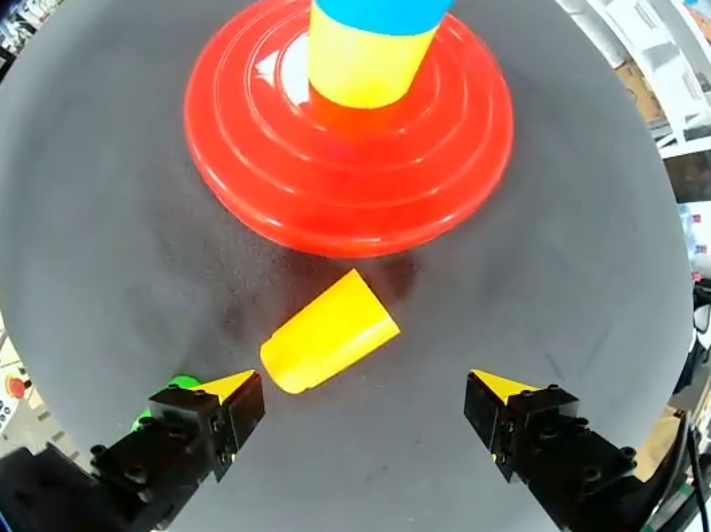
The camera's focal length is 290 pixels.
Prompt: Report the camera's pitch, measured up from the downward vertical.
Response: 6 degrees

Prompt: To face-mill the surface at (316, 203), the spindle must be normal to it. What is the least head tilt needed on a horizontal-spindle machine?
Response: 86 degrees

